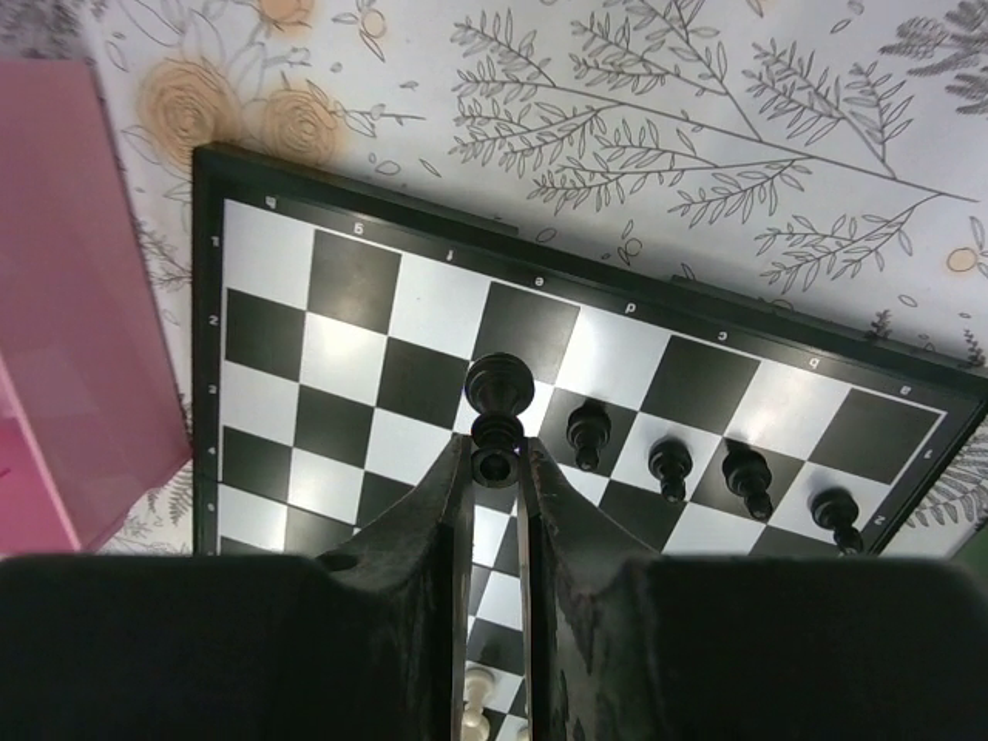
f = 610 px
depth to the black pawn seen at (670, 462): 22 centimetres
